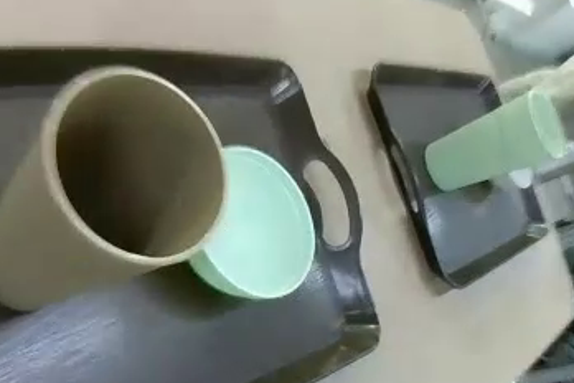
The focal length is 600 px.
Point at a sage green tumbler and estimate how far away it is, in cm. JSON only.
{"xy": [518, 134], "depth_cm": 65.5}
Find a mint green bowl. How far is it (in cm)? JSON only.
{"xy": [259, 250], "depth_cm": 44.3}
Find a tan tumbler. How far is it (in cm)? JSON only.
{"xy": [112, 198], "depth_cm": 32.1}
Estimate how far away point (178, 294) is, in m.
0.422
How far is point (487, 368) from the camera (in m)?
0.747
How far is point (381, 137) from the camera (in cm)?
69.4
